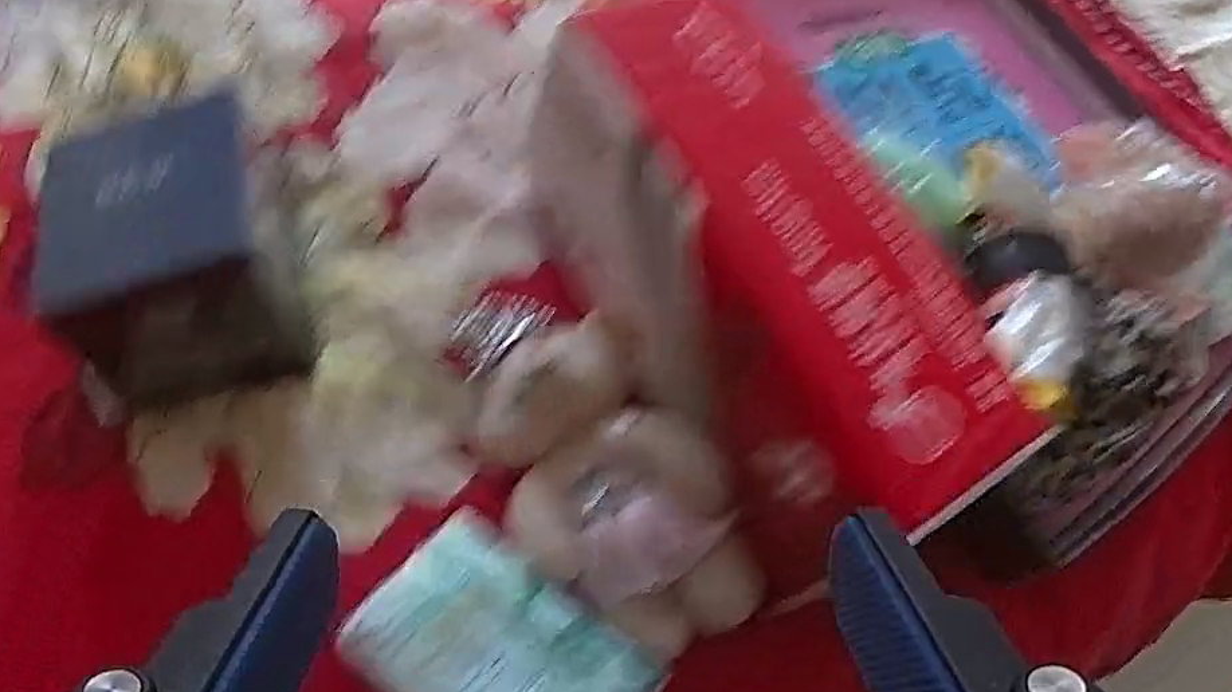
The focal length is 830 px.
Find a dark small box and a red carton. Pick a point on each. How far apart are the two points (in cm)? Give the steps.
Dark small box: at (163, 270), depth ≈ 21.1 cm
Red carton: at (781, 301), depth ≈ 20.0 cm
Difference in the image plane ≈ 16.8 cm
Depth difference = 21.1 − 20.0 = 1.1 cm
Distance = √(difference in the image plane² + depth difference²) = √(16.8² + 1.1²) = 16.8 cm
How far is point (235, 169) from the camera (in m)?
0.229
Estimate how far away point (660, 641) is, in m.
0.220
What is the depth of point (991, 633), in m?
0.082
